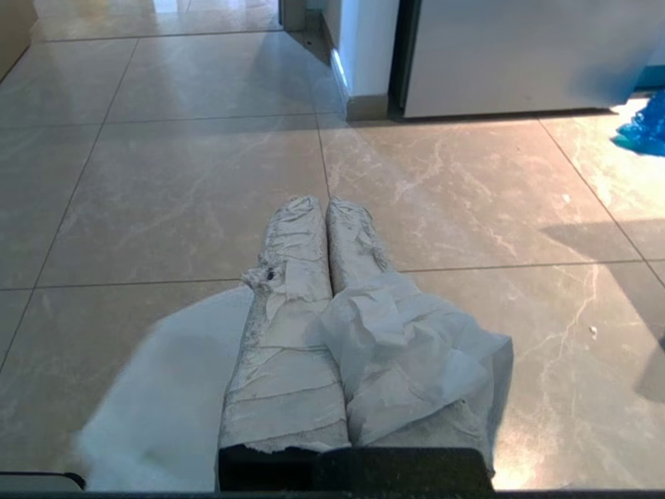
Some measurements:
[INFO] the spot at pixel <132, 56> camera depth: 1.68 m
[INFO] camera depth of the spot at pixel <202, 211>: 1.11 m
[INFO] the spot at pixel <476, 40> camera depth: 1.26 m
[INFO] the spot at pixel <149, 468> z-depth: 0.71 m
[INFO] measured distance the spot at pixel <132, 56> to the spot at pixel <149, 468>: 1.47 m
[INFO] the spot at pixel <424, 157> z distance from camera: 1.30 m
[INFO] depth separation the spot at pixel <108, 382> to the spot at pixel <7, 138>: 0.50 m
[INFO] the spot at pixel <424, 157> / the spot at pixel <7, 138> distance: 1.14 m
